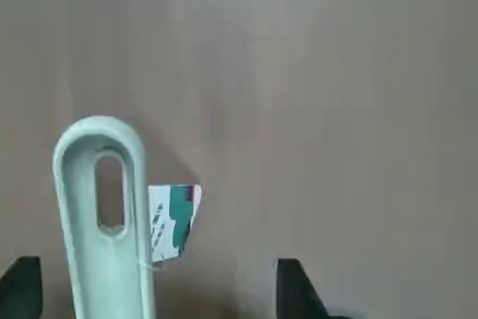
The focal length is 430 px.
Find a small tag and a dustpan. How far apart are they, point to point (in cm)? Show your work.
Small tag: at (174, 204), depth: about 22.9 cm
Dustpan: at (108, 259), depth: about 18.3 cm
Gap in the image plane: about 3.1 cm
Depth gap = 22.9 - 18.3 = 4.6 cm
Total distance = sqrt(gap in the image plane^2 + depth gap^2) = sqrt(3.1^2 + 4.6^2) = 5.5 cm
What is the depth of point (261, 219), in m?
0.236
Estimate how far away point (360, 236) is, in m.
0.237
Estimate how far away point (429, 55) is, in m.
0.234
